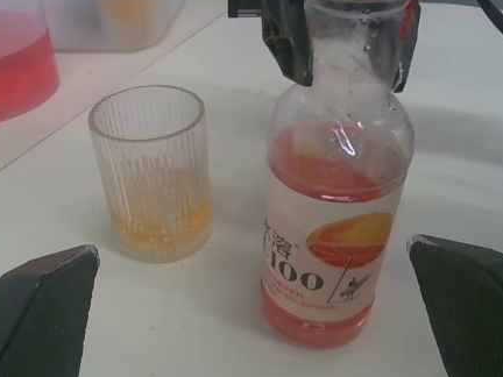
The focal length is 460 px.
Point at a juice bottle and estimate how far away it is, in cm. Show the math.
Pixel: (341, 133)
Opposite edges: (271, 133), (412, 144)
Size in pixels = √((412 - 271)² + (144 - 133)²) = 141 px
True size ≈ 5.7 cm
Distance from the camera = focal length · true size / size in pixels = 460 · 5.7 / 141 = 18.6 cm
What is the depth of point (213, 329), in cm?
26.1
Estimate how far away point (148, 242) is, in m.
0.292
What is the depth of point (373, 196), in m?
0.183
